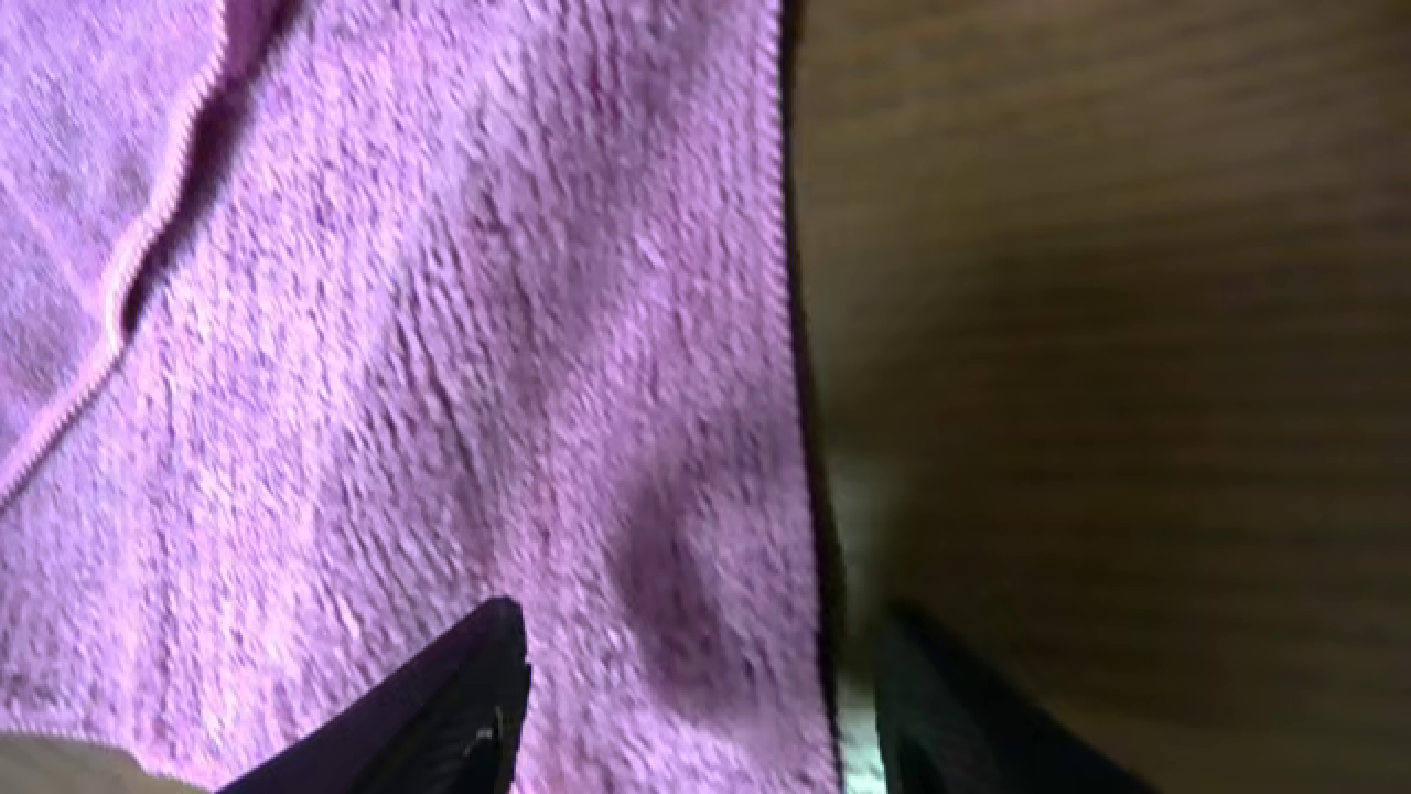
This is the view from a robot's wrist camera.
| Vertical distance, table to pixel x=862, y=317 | 0.0 inches. |
